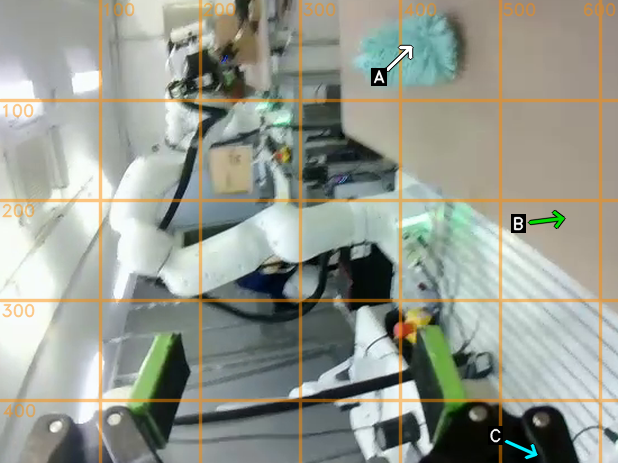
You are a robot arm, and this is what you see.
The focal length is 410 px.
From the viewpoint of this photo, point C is 77 mm away.
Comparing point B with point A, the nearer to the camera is point B.
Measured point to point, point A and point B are 345 mm apart.
